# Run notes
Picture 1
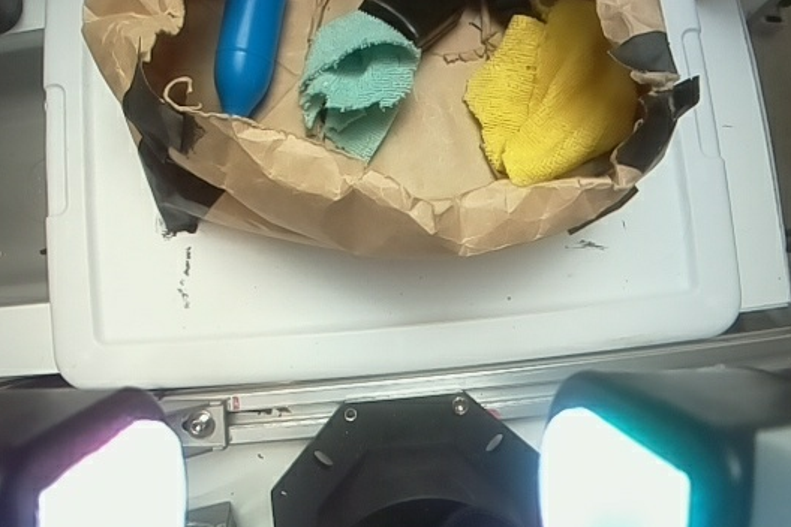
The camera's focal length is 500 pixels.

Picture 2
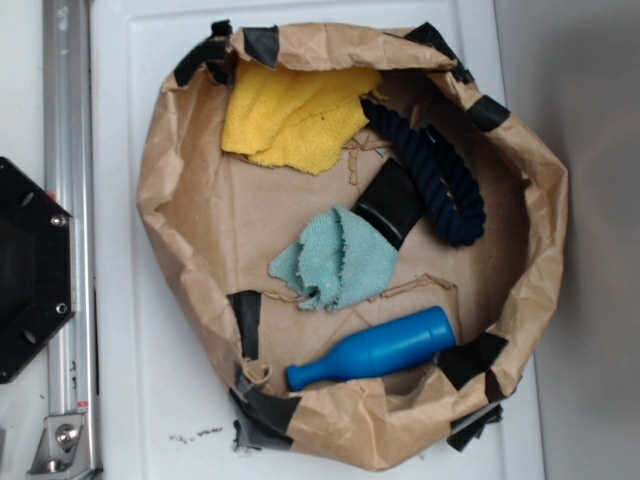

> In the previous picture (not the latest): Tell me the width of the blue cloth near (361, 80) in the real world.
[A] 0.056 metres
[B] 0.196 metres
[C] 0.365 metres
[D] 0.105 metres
A
